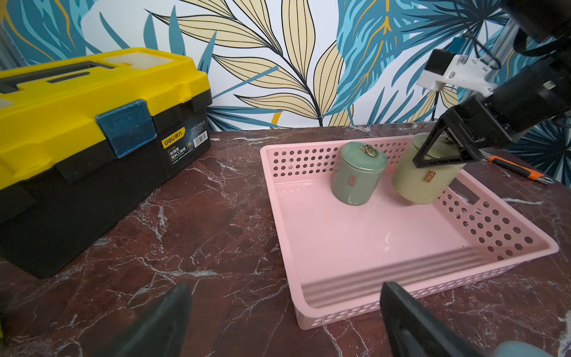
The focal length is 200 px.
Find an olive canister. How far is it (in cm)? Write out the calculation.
Pixel: (359, 170)
Opposite edges: (348, 204), (368, 144)
Span in pixels = √((368 − 348)² + (204 − 144)²) = 63 px
Real span ≈ 10.7 cm
Distance from the camera = focal length × real span / span in pixels = 200 × 10.7 / 63 = 34.0 cm
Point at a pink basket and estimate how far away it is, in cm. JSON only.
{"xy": [441, 246], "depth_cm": 32.9}
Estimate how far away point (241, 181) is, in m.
0.41
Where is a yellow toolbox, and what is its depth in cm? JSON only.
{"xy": [104, 125], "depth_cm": 24.7}
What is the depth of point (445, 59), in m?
0.27
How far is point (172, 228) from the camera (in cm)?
31.9
